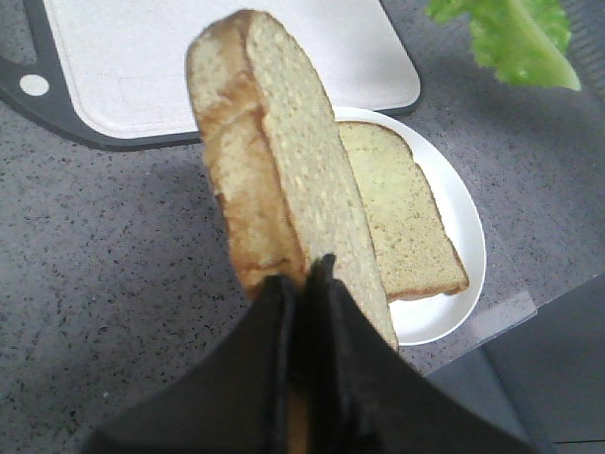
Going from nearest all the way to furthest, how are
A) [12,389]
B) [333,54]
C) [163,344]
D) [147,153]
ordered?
[12,389], [163,344], [147,153], [333,54]

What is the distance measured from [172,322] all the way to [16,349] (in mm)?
76

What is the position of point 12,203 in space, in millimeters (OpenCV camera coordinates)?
(-159, -13, 271)

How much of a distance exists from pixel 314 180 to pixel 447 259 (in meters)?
0.248

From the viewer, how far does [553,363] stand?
114.5 cm

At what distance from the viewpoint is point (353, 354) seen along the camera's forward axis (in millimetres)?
81

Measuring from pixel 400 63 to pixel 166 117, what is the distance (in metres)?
0.236

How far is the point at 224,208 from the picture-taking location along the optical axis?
11.5cm

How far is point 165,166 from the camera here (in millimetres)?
318

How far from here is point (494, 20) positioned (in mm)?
310

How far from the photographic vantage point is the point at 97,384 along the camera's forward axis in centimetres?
25.5

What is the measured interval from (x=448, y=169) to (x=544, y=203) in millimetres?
132

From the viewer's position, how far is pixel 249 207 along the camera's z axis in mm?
113

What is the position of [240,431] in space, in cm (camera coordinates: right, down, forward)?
(-0.7, 2.3, 5.6)

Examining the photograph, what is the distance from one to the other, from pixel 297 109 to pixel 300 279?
5.3cm

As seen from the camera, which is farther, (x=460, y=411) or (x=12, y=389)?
(x=12, y=389)

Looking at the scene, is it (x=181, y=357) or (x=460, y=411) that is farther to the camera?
(x=181, y=357)

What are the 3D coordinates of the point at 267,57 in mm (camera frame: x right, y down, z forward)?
(-9, -45, 126)

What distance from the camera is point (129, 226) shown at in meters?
0.293

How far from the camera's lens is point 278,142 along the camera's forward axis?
0.385ft

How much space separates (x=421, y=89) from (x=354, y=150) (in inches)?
5.28

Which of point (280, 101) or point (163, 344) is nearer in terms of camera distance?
point (280, 101)

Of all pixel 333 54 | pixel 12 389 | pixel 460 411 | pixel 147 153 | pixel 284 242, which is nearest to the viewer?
pixel 460 411
